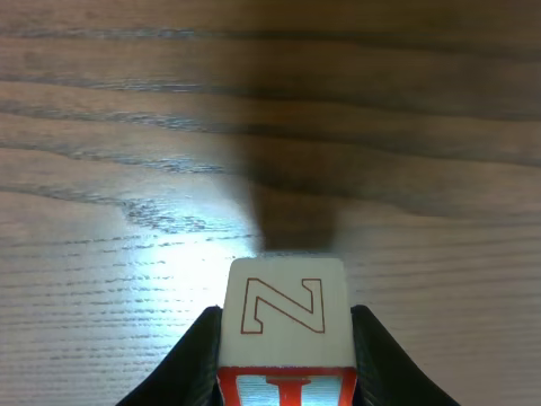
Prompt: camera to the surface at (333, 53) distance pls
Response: 10.8 cm.

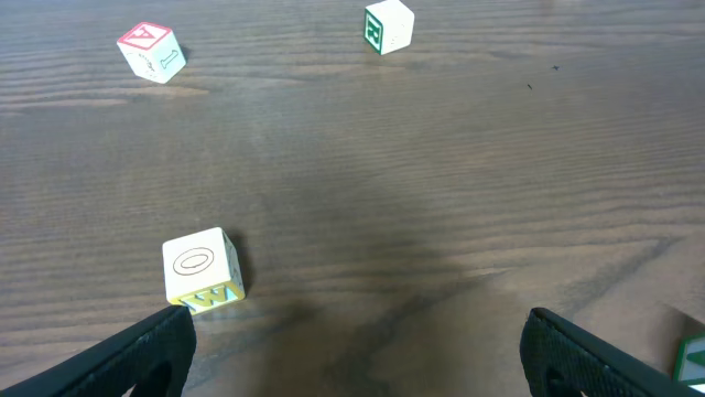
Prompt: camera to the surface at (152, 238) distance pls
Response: 21.0 cm.

